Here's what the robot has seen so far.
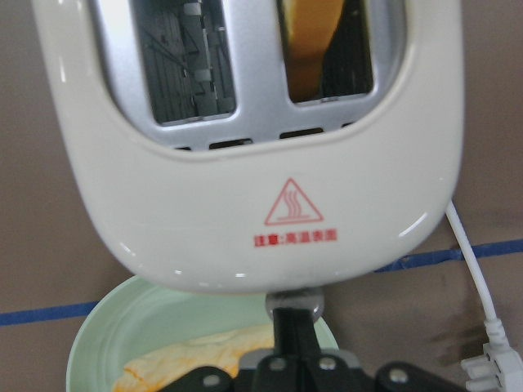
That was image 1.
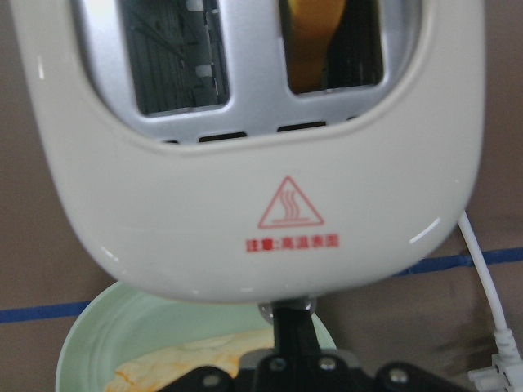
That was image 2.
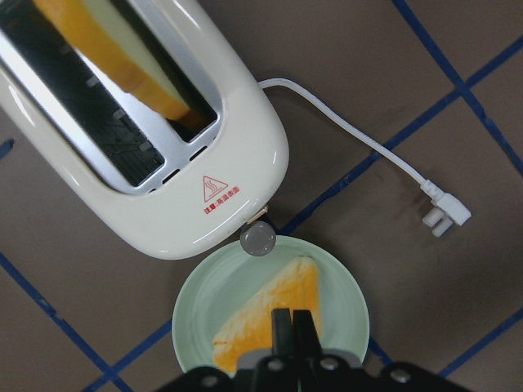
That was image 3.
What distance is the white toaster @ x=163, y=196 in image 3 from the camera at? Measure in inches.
9.0 inches
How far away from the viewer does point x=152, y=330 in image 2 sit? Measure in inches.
10.6 inches
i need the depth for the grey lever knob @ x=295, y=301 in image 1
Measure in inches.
5.6 inches
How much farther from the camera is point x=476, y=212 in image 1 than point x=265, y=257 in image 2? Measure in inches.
6.7 inches
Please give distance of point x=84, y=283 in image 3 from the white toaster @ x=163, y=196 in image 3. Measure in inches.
9.1 inches
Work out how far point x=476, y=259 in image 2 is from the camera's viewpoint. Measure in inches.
10.3 inches
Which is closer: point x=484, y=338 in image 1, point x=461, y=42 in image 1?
point x=461, y=42 in image 1
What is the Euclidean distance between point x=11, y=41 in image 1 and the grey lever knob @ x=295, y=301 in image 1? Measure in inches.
10.4 inches
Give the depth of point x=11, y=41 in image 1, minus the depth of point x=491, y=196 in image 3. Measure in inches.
-5.1 inches
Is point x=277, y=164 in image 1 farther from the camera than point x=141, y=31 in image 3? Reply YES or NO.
NO
